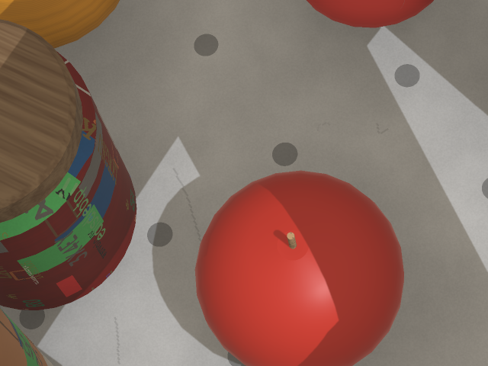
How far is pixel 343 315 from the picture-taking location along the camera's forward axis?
50.5cm

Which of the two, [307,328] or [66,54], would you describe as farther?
[66,54]

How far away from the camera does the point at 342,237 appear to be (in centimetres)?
50.7

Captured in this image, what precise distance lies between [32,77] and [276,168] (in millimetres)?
130

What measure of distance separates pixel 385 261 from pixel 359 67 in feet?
0.374

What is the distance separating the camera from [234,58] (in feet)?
1.994

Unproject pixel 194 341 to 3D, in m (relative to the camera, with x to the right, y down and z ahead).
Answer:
(-0.019, 0.060, 0.568)

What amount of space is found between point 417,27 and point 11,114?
191mm

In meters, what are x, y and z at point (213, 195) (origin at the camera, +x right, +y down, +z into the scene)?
(-0.012, 0.005, 0.588)

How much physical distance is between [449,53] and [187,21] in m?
0.108

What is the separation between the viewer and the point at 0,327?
0.456m

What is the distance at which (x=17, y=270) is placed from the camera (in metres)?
0.525

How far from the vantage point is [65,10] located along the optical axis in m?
0.567

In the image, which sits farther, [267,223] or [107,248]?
[107,248]

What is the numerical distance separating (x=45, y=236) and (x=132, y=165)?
0.095 m

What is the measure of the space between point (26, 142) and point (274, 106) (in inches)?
5.60

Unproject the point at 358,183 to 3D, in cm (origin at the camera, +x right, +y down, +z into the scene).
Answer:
(4.5, 0.0, 58.4)

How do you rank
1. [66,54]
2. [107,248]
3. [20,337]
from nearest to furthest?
[20,337], [107,248], [66,54]

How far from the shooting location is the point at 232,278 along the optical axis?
1.670 ft

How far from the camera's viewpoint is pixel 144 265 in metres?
0.581

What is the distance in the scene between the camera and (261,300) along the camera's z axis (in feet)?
1.654

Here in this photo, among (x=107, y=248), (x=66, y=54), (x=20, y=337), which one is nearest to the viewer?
(x=20, y=337)
